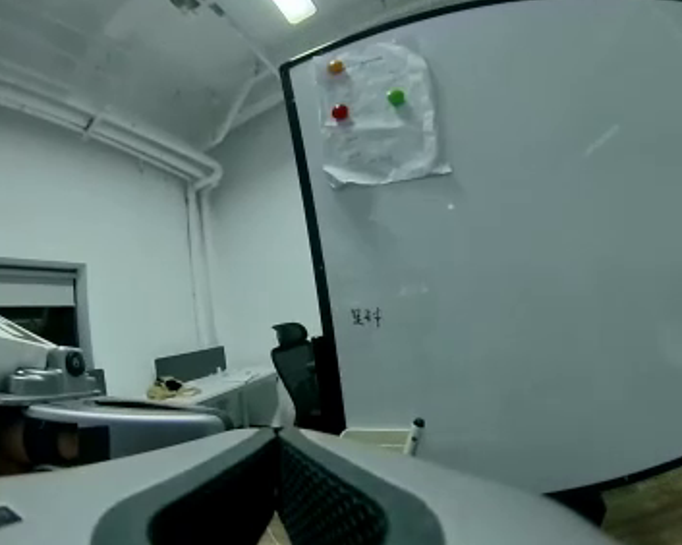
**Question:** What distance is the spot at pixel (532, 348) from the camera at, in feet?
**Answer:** 1.3 ft

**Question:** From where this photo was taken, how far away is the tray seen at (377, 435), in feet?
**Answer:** 1.5 ft

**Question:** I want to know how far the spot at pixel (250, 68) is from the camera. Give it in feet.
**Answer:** 8.2 ft

